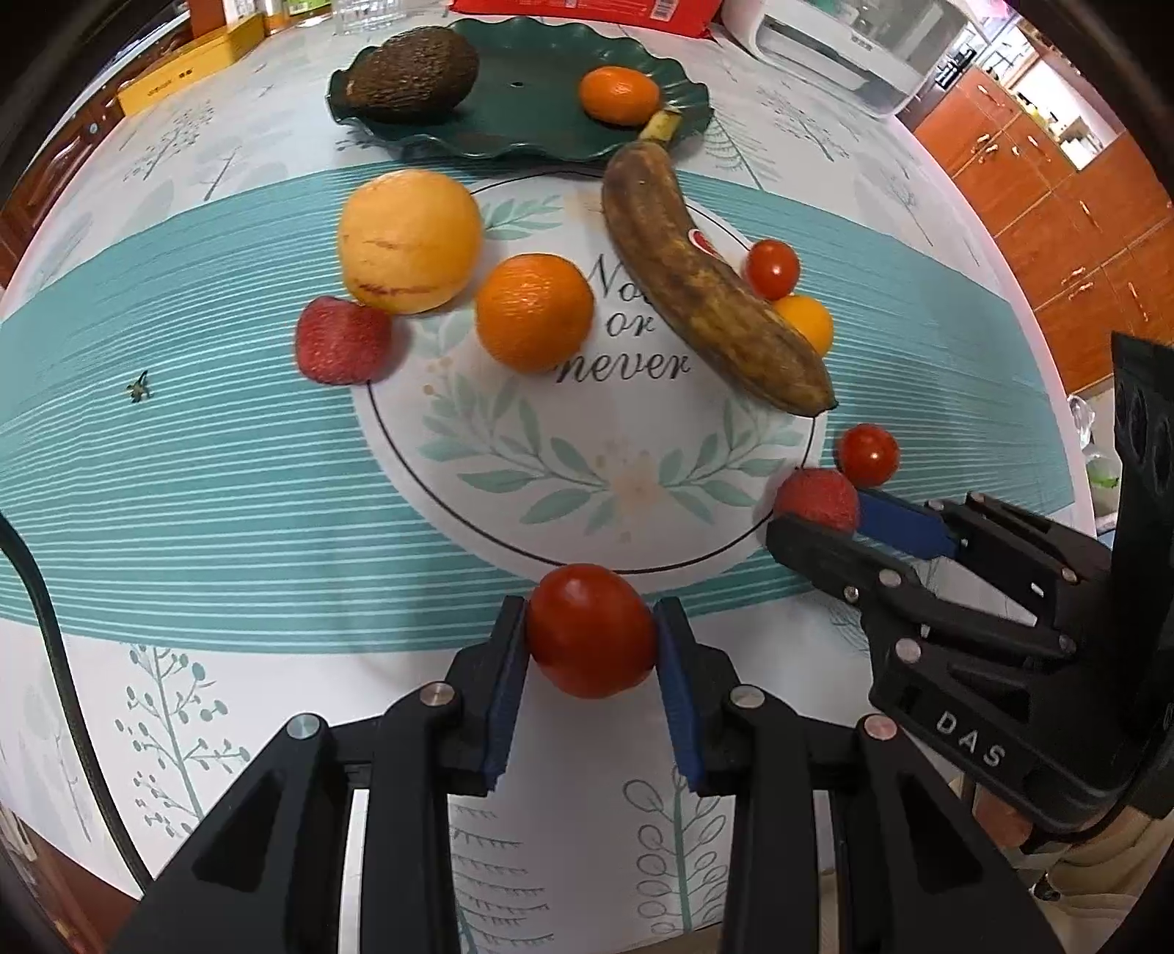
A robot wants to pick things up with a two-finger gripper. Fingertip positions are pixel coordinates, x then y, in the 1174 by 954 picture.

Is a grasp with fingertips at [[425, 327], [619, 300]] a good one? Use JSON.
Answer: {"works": false, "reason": "blocked"}

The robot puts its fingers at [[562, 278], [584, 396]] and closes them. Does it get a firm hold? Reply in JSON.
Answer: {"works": true}

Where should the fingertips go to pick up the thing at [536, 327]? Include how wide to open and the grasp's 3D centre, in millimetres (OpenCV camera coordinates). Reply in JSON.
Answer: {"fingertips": [[458, 374], [597, 304]], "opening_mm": 58, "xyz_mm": [-18, -56, 149]}

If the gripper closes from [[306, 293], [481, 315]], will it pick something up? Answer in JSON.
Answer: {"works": false, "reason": "blocked"}

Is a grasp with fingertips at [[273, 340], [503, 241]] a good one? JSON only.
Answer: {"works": true}

